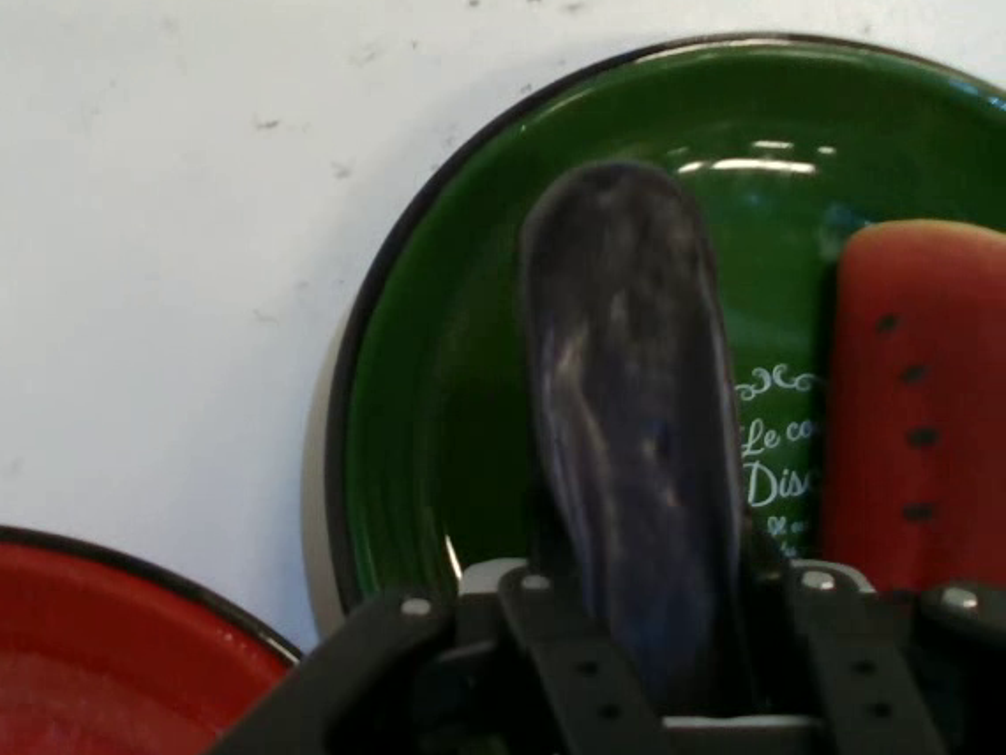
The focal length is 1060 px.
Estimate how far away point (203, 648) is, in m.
0.22
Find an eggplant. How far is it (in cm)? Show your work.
Position in the image: (636, 454)
Endpoints: (538, 452), (736, 428)
Size in the image = √((736 − 538)² + (452 − 428)²) = 199 px
Real size ≈ 3.1 cm
Depth = focal length × real size ÷ size in the image = 1060 × 3.1 ÷ 199 = 16.5 cm
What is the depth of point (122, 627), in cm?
22.0
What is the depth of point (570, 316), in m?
0.17
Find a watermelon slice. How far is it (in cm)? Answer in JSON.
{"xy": [916, 401], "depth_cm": 25.1}
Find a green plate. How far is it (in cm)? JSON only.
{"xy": [424, 401], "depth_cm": 25.6}
